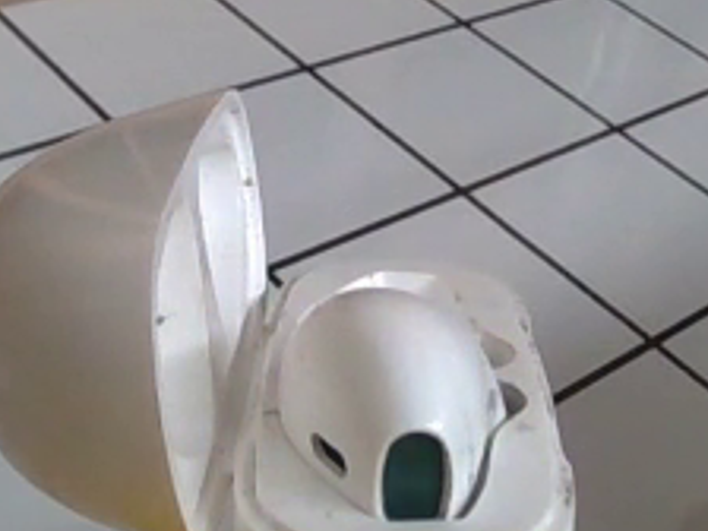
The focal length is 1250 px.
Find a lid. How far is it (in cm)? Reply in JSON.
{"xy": [105, 289], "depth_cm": 6.7}
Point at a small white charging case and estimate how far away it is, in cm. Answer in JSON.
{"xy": [178, 399], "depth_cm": 6.8}
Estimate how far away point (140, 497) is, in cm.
7.1
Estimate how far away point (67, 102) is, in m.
0.503
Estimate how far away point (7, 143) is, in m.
0.475
